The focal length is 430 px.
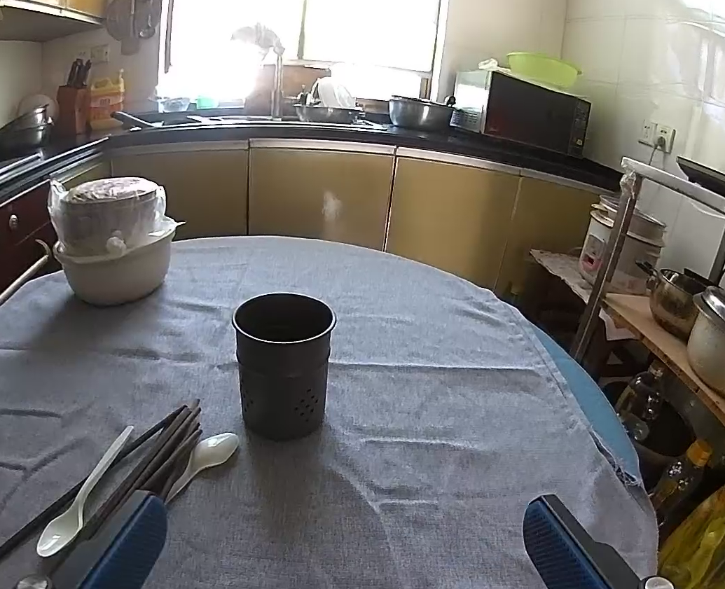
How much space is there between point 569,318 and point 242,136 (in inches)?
51.27

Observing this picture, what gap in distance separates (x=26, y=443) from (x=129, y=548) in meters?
0.335

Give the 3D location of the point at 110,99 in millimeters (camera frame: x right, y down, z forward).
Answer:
(-973, -828, 1383)

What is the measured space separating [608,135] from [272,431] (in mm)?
1655

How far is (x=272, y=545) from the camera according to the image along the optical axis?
25.2 cm

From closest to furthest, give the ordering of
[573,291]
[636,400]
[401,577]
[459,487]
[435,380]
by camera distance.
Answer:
1. [401,577]
2. [459,487]
3. [435,380]
4. [636,400]
5. [573,291]

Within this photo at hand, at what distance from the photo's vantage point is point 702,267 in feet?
3.161

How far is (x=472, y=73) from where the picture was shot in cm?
146.9

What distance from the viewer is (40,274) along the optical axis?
70.2 centimetres

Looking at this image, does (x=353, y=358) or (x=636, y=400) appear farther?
(x=636, y=400)

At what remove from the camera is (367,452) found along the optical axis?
0.343 meters

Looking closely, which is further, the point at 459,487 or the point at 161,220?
the point at 161,220

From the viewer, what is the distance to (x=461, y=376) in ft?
1.499

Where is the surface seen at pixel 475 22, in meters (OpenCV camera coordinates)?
(0.490, -1.202, 1.558)

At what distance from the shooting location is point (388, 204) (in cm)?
129.2

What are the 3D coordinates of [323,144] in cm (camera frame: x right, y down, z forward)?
(-10.7, -43.5, 118.5)

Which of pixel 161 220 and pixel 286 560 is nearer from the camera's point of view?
pixel 286 560

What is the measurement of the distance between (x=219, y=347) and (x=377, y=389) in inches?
7.09

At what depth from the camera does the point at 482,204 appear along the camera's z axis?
1.331 m

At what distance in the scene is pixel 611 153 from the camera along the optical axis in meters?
1.385

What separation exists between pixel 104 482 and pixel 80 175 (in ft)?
3.072

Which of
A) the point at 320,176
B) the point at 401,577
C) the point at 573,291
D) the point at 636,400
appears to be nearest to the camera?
the point at 401,577

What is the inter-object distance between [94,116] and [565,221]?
1818 millimetres
